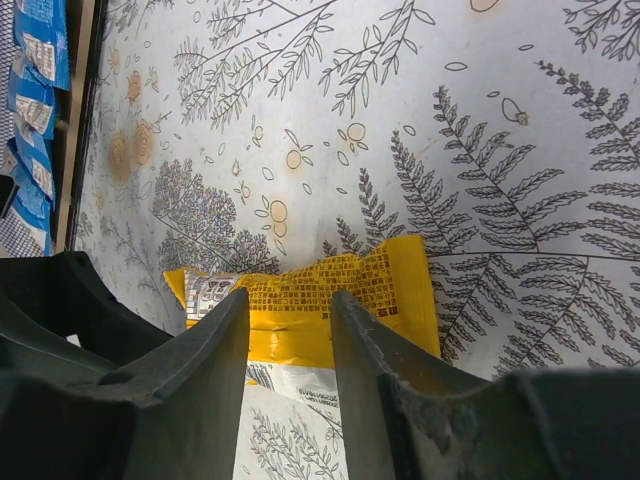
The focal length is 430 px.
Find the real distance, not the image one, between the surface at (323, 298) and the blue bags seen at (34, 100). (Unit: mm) The estimated distance from the blue bags seen at (34, 100) to the surface at (323, 298) is 311 mm.
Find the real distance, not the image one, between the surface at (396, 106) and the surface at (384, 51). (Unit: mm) The estimated distance from the surface at (384, 51) to the surface at (396, 106) is 19 mm.
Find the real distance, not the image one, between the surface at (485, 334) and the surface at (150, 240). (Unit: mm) The estimated distance from the surface at (150, 240) to the surface at (485, 334) is 221 mm.
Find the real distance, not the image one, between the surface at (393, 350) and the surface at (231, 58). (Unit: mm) The estimated distance from the surface at (231, 58) to the surface at (393, 350) is 169 mm.
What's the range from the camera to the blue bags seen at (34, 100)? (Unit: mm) The camera sees the blue bags seen at (34, 100) at a depth of 323 mm.
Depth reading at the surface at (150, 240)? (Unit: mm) From the viewpoint of this photo, the surface at (150, 240) is 280 mm away.
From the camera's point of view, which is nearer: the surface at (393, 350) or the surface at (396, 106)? Of the surface at (393, 350) and the surface at (396, 106), the camera is closer to the surface at (393, 350).
